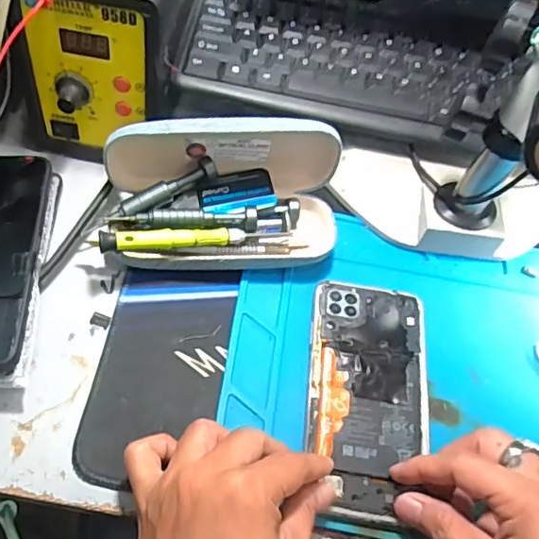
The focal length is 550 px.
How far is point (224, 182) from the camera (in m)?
0.343
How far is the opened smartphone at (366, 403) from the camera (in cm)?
35.0
